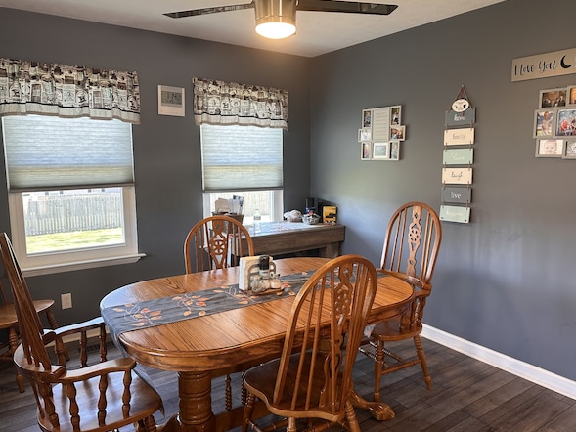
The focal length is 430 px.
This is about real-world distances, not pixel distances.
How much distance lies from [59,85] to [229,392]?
2.41 m

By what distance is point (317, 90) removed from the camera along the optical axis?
14.2ft

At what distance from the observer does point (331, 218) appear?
4.21 metres

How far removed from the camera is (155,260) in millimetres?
3652

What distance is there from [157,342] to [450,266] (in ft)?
7.78

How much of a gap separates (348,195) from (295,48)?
4.75 ft

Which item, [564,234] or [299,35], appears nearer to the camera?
[564,234]

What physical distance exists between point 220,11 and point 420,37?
72.4 inches

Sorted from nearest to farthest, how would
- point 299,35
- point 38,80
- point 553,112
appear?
point 553,112
point 38,80
point 299,35

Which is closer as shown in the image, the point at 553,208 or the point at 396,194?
the point at 553,208

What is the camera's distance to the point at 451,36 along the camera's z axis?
3.09 metres

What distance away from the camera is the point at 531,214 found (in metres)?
2.71

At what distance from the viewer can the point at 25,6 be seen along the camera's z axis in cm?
288

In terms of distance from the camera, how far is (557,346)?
2.62 m

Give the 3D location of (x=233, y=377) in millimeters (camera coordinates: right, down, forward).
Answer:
(-352, 1044, 2801)

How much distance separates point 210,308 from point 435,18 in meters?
2.59

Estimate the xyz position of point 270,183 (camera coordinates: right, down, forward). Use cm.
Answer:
(-17, -32, 428)

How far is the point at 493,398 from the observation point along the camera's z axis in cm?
254

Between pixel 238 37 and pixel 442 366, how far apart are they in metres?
3.01

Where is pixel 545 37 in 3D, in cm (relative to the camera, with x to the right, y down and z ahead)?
(155, -107, 257)

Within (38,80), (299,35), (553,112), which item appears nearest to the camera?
(553,112)

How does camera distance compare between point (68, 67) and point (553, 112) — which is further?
point (68, 67)

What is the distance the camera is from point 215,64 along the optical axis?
379 cm
